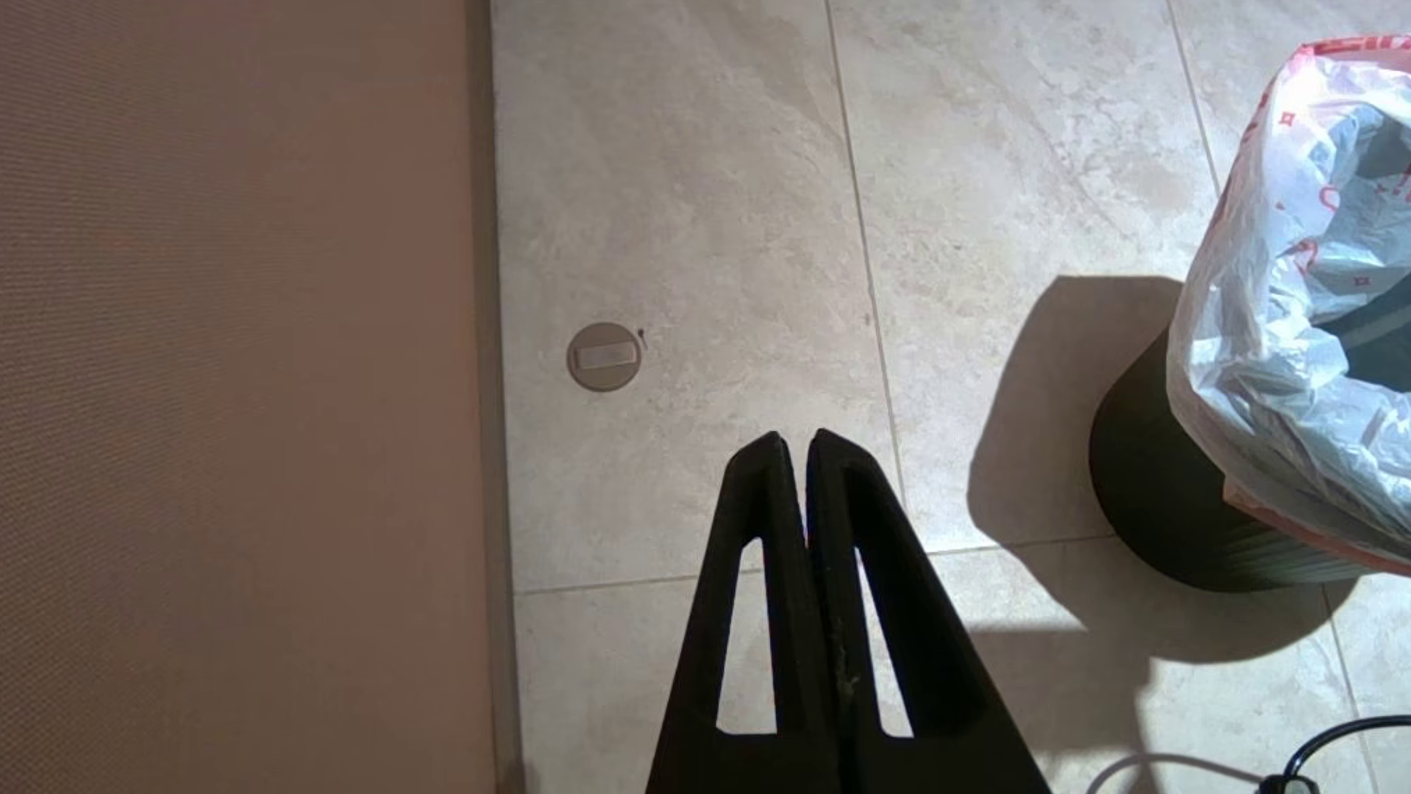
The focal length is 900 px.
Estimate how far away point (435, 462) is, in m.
0.545
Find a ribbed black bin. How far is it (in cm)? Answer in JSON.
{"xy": [1219, 551], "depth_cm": 59.3}
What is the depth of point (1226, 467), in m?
0.435
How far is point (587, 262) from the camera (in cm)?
74.8
